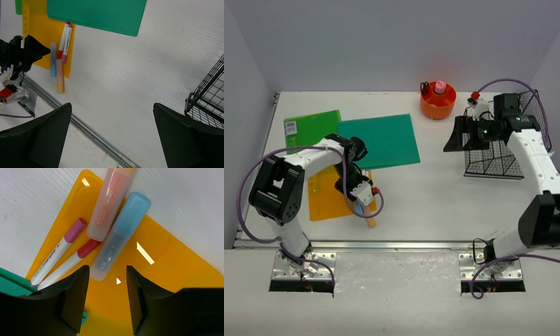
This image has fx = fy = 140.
- How far does the TCP still need to travel forward to reach the level of the metal rail near (87, 129)? Answer in a sentence.
- Depth-wise, along the approach, the metal rail near (87, 129) lies in front of the fingers by 0.113 m.
- The metal rail near (87, 129), left or right of the fingertips, and how much? Answer in a sentence.
- The side-to-side move that centers the gripper on the metal rail near (87, 129) is 0.084 m to the left.
